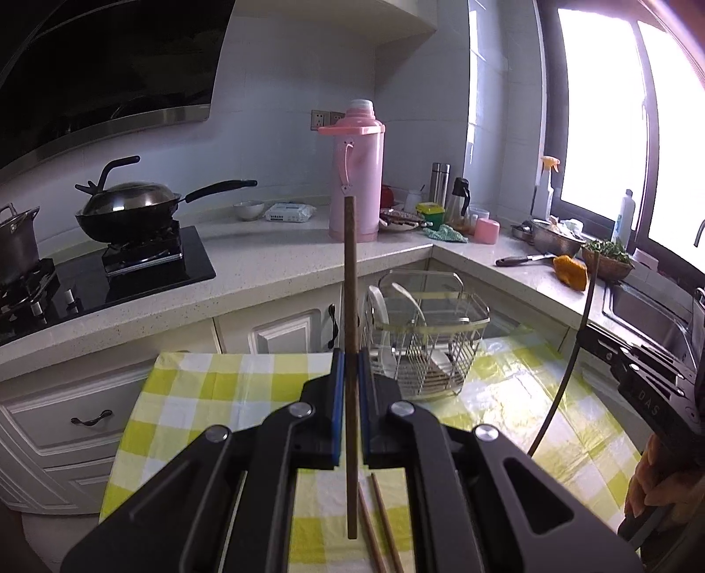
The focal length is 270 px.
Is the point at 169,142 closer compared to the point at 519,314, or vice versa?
the point at 519,314

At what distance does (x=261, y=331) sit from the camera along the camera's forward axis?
54.4 cm

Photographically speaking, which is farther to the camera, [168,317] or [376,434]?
[168,317]

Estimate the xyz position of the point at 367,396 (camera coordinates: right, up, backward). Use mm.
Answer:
(6, -36, -88)

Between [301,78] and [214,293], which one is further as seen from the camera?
[301,78]

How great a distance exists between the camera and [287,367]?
42.2cm

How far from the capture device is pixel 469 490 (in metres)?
0.06

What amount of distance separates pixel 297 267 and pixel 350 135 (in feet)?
1.08

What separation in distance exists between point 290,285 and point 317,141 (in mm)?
785

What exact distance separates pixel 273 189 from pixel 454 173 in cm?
68.6

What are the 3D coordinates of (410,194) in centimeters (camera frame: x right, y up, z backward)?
(22.0, 35.5, -94.8)

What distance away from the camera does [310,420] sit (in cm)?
7.7

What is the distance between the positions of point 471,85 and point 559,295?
74.4 centimetres

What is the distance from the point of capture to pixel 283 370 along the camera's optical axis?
0.41 meters

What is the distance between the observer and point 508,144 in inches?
36.30

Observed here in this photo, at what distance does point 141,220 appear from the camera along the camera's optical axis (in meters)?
0.45

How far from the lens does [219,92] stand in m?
0.69
